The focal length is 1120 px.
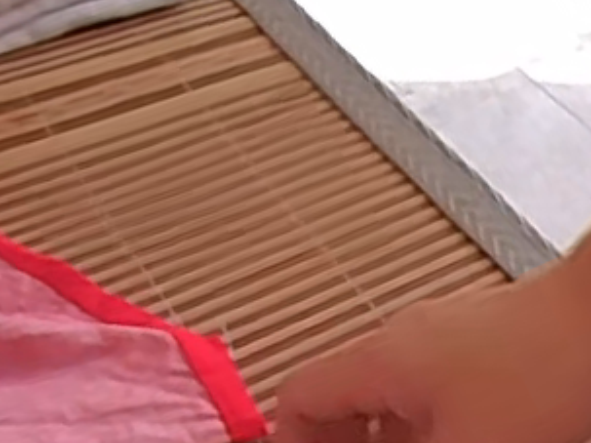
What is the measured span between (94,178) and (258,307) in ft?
0.36

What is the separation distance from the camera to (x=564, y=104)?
143.5 centimetres

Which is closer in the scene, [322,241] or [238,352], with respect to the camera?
[238,352]

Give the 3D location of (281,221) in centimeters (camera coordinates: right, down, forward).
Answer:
(-0.6, 0.0, 50.8)

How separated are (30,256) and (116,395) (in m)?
0.09

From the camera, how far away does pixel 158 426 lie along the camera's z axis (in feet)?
1.36

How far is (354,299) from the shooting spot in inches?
18.66

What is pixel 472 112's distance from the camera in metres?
1.41

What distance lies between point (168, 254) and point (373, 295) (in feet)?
0.30

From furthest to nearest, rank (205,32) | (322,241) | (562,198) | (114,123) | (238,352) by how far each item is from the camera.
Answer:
(562,198) → (205,32) → (114,123) → (322,241) → (238,352)

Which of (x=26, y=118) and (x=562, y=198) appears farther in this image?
(x=562, y=198)

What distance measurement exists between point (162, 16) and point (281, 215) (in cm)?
17.3

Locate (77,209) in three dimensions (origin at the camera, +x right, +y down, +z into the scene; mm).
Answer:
(-99, -5, 511)

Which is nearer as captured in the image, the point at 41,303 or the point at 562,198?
the point at 41,303

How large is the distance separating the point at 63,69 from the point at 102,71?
0.069 ft

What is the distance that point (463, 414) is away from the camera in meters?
0.31

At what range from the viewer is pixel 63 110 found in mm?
561

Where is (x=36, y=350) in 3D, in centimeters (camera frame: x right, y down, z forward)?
(-9.9, 4.9, 43.3)

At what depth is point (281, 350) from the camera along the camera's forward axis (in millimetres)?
456

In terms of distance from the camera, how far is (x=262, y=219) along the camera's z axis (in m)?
0.51

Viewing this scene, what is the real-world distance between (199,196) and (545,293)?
23.8cm

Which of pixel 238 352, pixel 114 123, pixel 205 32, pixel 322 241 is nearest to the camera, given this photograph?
pixel 238 352

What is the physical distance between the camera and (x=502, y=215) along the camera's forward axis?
1.665 feet
